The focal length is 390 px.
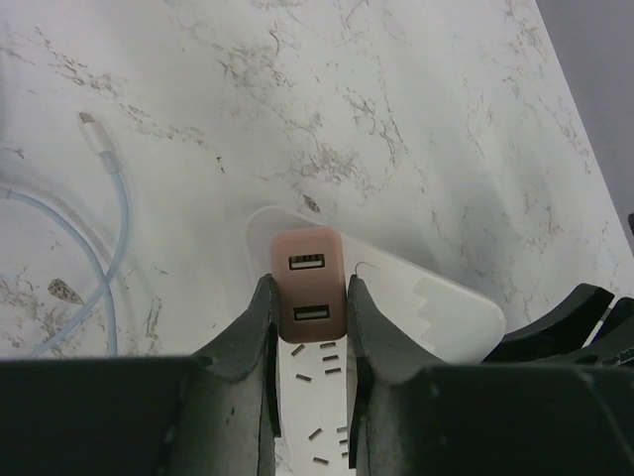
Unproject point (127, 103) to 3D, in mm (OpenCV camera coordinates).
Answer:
(-93, -65, 184)

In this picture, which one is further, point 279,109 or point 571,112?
point 571,112

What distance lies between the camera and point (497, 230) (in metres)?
0.29

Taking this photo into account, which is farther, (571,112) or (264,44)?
(571,112)

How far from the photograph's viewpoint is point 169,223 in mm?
190

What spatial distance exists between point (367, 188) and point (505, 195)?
12.7 cm

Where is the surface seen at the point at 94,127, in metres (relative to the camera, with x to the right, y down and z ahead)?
(-0.104, -0.051, 0.176)

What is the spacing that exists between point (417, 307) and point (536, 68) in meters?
0.26

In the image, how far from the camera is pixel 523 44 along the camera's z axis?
1.038 ft

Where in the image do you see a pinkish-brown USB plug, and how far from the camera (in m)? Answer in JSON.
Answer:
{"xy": [309, 288], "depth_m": 0.133}

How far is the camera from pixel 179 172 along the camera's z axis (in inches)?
7.61

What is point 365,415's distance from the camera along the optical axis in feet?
0.28

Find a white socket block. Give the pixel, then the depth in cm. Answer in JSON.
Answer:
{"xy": [426, 302], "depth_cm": 19.0}

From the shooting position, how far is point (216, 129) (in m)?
0.20

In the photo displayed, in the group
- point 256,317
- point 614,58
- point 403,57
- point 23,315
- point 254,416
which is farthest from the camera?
point 614,58

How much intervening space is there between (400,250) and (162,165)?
5.86 inches

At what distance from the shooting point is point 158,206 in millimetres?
188

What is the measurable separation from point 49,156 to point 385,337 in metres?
0.17

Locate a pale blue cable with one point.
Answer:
(124, 220)

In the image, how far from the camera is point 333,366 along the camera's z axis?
226mm
